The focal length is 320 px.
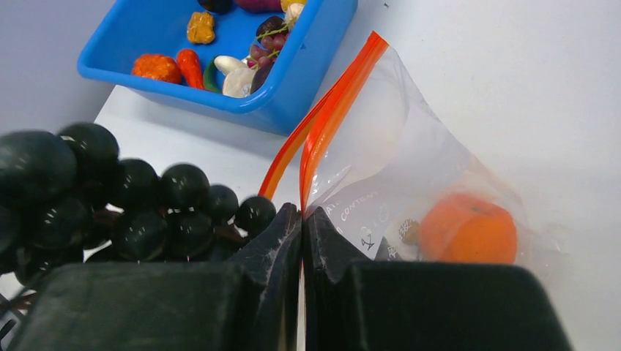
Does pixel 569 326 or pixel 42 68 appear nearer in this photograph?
pixel 569 326

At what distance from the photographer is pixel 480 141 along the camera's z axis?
342 mm

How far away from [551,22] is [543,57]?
0.051 meters

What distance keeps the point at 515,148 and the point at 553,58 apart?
0.389ft

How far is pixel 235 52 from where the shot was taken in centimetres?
54.6

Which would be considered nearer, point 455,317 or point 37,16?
point 455,317

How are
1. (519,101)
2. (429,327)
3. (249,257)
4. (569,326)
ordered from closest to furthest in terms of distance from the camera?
(429,327) → (249,257) → (569,326) → (519,101)

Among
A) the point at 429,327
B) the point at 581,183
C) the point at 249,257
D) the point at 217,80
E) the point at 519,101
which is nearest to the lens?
the point at 429,327

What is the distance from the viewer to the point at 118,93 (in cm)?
63.5

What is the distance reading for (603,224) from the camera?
27.6cm

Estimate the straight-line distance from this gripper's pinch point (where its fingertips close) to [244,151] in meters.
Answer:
0.324

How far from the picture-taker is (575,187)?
0.294 m

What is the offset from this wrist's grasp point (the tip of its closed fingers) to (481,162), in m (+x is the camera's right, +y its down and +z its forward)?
(0.186, -0.030, 0.184)

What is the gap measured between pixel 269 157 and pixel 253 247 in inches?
13.62

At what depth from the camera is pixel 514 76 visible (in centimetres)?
35.6

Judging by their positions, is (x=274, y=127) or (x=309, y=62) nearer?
(x=309, y=62)

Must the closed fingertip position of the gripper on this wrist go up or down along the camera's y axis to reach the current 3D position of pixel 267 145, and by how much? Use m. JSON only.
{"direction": "up", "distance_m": 0.058}

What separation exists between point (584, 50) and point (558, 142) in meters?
0.117

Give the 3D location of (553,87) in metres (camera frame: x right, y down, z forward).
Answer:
(0.263, -0.093, 0.335)

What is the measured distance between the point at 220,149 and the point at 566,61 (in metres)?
0.443

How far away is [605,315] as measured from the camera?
253 millimetres

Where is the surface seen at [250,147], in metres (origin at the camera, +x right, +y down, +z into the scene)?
(-0.083, -0.038, 0.455)

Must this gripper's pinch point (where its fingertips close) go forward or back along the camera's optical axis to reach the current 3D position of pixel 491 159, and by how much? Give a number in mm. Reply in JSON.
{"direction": "forward", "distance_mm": 181}

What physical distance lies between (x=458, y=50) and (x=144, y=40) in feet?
1.658

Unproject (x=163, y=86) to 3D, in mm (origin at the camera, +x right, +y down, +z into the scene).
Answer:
(-167, -101, 362)

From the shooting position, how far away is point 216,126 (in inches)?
19.57

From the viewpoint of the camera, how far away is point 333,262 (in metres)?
0.082
